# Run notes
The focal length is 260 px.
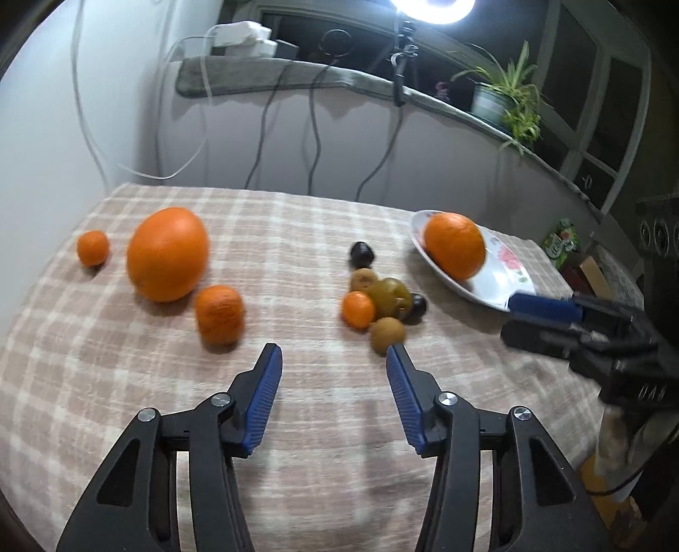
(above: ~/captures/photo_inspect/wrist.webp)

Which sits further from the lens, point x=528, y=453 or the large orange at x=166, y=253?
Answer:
The large orange at x=166, y=253.
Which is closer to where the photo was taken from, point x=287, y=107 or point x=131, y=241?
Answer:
Point x=131, y=241.
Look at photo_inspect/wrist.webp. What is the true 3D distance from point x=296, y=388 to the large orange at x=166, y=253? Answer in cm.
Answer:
12.1 cm.
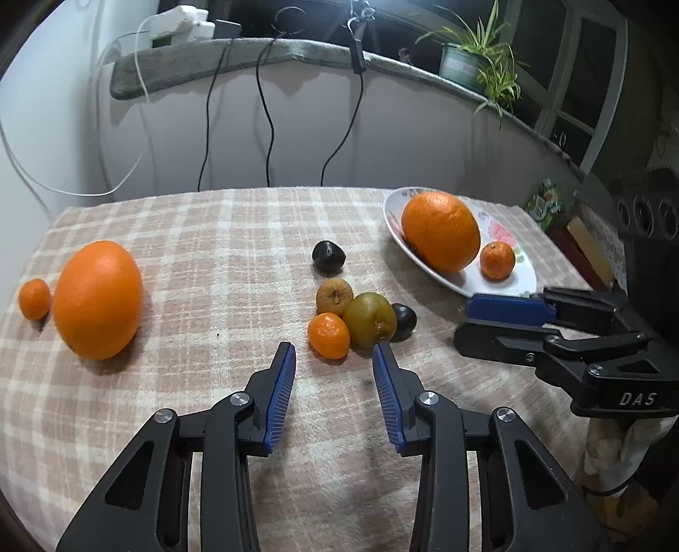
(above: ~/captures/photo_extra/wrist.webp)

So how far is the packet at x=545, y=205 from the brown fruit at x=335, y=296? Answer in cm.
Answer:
90.2 cm.
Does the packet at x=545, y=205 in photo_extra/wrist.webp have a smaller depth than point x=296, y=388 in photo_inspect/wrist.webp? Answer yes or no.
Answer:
No.
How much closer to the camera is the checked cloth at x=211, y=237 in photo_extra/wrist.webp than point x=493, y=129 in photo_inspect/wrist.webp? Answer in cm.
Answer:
24.0 cm.
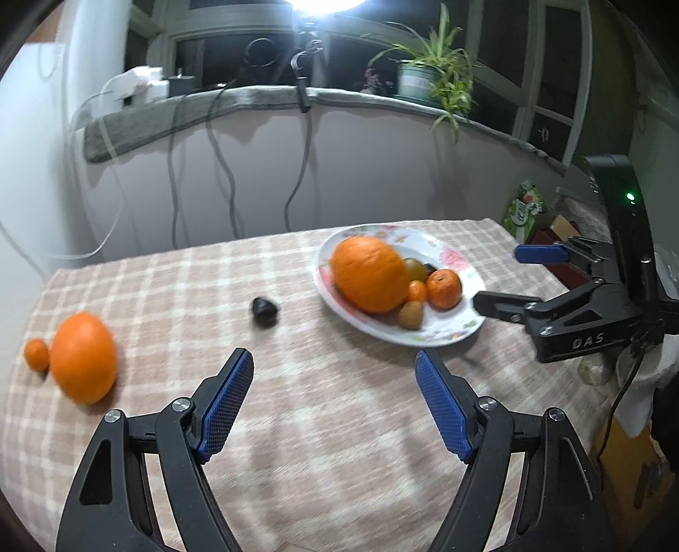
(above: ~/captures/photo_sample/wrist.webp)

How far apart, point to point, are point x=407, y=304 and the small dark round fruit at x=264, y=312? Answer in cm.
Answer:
12.3 cm.
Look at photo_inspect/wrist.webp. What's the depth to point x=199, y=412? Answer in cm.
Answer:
6.8 cm.
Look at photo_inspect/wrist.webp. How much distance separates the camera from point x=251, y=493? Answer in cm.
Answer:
9.6 cm.
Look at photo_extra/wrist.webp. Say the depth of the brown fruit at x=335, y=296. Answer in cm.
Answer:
16.8 cm.
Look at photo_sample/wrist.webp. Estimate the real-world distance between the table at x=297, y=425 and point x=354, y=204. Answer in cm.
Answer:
49.0 cm.
